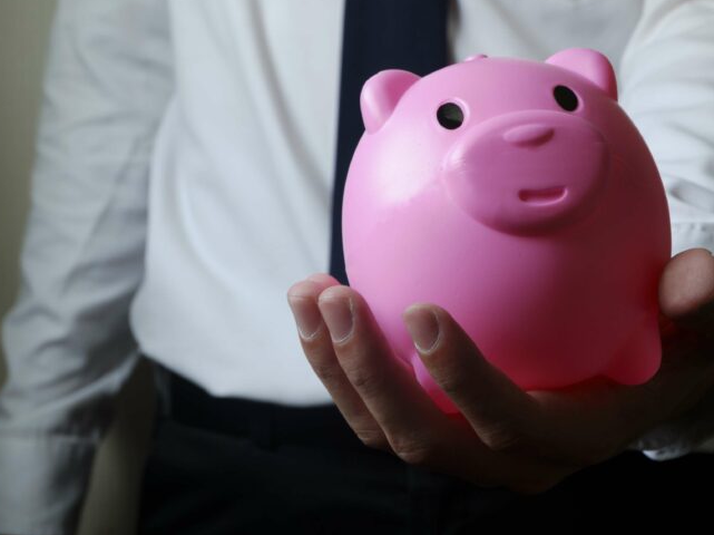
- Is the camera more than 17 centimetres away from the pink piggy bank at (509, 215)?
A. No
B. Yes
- B.
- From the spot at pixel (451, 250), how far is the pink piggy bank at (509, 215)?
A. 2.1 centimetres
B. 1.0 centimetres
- A.
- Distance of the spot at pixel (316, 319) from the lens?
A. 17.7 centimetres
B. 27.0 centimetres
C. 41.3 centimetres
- C.
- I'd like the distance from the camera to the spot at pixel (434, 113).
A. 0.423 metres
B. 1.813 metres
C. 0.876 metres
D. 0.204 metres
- A.
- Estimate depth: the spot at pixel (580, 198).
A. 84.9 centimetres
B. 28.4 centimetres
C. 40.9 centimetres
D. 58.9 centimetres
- C.
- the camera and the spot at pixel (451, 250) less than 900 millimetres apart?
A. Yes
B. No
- A.
